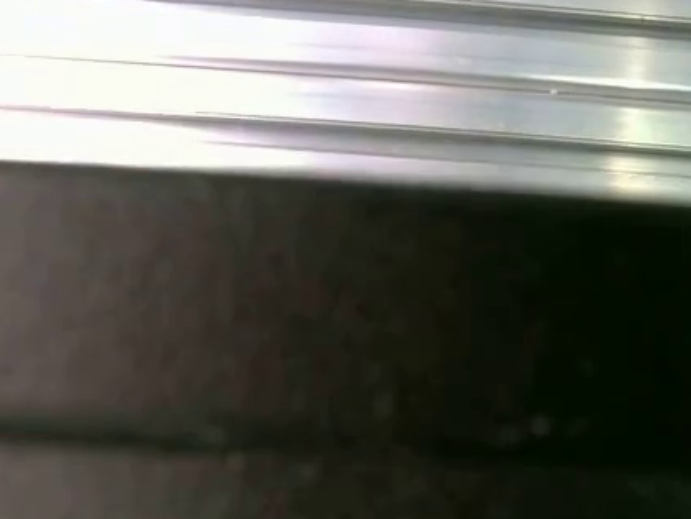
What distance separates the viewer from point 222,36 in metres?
0.200

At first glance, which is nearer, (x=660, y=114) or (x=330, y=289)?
(x=330, y=289)

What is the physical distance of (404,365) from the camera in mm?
165

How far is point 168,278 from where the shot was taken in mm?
173

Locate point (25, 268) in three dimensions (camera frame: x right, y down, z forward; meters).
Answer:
(-0.084, 0.003, 0.176)

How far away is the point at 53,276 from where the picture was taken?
6.89 inches

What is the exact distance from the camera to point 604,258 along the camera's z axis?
170mm

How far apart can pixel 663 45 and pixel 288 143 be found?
0.117 meters

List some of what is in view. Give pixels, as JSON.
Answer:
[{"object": "dark band", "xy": [393, 355]}]

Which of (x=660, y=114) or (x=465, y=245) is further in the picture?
(x=660, y=114)

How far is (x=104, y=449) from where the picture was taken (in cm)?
16.6

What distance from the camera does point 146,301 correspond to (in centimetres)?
17.2

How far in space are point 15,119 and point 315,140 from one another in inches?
3.49

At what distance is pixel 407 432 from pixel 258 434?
3.8cm

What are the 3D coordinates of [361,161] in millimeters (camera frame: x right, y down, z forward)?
(5, -29, 198)

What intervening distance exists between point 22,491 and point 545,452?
134 mm

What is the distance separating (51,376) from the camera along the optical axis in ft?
0.558
